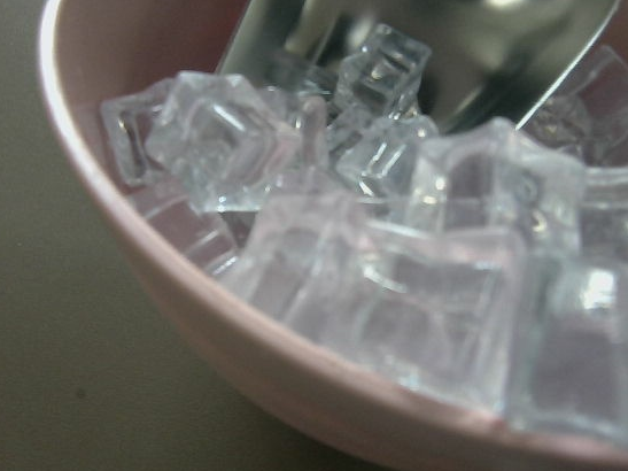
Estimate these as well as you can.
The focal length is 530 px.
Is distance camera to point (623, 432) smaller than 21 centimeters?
yes

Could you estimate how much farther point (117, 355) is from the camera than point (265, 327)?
approximately 10.8 centimeters

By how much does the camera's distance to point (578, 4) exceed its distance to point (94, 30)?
approximately 2.3 centimeters

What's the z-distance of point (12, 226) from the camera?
approximately 21.5 centimeters

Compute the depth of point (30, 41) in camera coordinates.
approximately 25.8 centimeters

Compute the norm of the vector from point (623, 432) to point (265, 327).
approximately 7.2 centimeters

